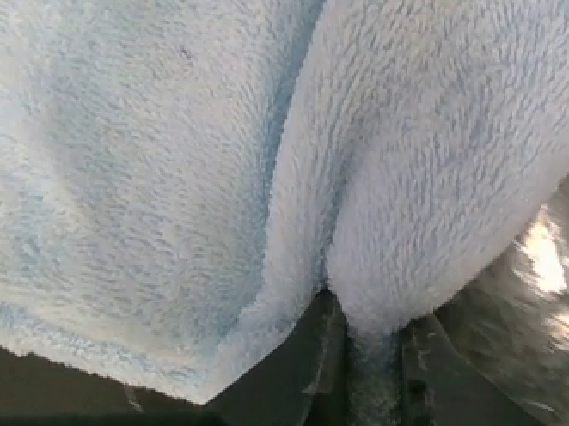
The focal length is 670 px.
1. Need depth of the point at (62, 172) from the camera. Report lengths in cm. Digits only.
15.3
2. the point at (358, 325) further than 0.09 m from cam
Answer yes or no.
Yes
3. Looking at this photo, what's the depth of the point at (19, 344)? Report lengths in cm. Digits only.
16.6
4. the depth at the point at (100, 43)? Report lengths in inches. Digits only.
5.8
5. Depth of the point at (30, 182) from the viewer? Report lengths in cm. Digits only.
15.4
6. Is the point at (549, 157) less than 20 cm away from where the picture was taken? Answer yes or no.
Yes
